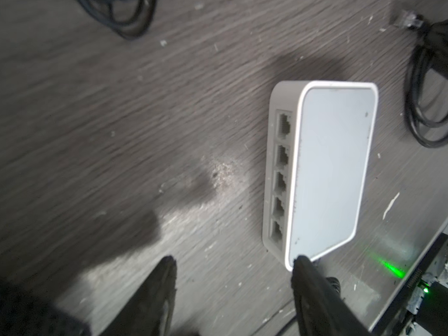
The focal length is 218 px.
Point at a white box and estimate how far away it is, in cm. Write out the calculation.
Position in the image: (331, 161)
Endpoints: (315, 260), (324, 81)
Size in the image = √((324 - 315)² + (260 - 81)²) = 179 px
Real size ≈ 10.3 cm
Distance = focal length · real size / size in the image = 218 · 10.3 / 179 = 12.5 cm
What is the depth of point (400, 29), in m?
0.171
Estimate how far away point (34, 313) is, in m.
0.081
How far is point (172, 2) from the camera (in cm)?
8.7
